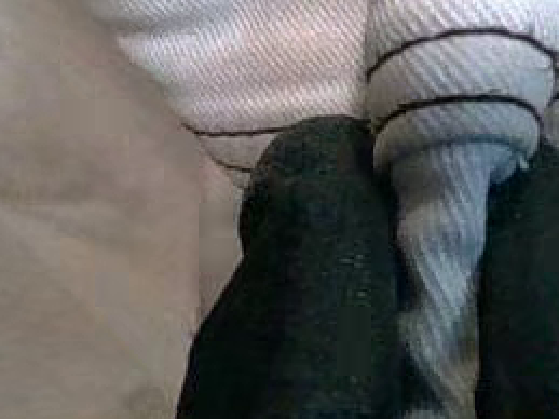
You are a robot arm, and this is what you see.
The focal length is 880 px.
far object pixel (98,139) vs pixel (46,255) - Pixel (46,255).
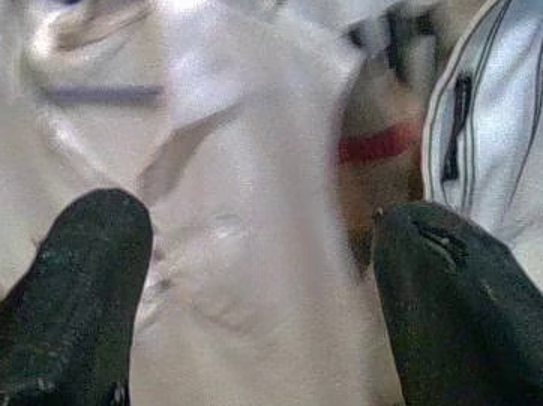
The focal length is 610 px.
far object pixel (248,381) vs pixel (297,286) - Pixel (248,381).
